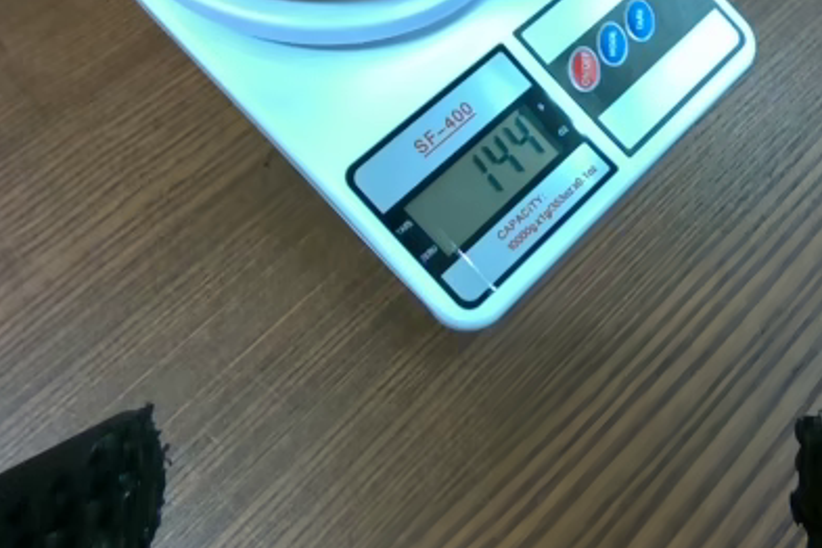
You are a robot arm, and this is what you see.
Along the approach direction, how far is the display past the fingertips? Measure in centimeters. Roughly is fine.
12
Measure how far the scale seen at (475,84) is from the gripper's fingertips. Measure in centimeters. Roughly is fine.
14
